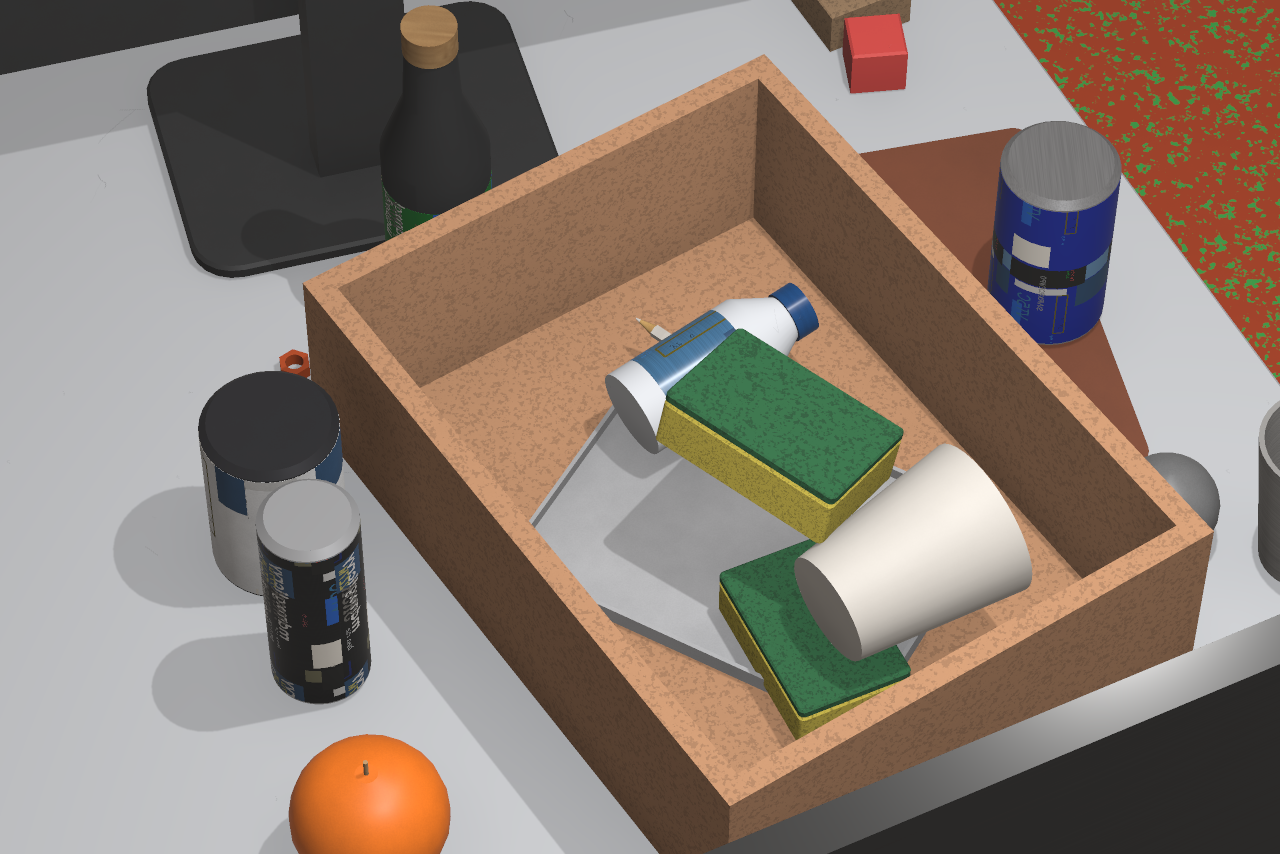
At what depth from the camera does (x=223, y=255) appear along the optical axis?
2481mm

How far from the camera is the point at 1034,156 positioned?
7.806 ft

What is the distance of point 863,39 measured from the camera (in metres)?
2.56

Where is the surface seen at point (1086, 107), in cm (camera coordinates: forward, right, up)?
(341.2, 34.9, 25.0)

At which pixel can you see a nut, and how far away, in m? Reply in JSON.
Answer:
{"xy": [295, 359], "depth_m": 2.442}

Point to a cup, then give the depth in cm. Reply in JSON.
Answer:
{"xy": [915, 557], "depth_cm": 223.3}

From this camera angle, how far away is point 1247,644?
5.453 ft

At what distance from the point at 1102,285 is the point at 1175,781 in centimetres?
77.9

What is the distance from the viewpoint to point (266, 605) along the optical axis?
225.4 centimetres

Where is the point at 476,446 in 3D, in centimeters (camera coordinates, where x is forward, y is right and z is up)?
(240.5, -9.0, -1.1)

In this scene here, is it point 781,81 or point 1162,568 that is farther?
point 781,81

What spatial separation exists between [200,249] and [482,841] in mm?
427

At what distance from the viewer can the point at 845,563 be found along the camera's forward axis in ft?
7.33

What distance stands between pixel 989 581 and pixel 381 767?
32.8 cm

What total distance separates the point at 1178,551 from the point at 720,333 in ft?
0.98

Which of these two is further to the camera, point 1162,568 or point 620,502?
point 620,502

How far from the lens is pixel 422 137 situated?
2.33m

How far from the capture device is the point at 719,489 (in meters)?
2.38
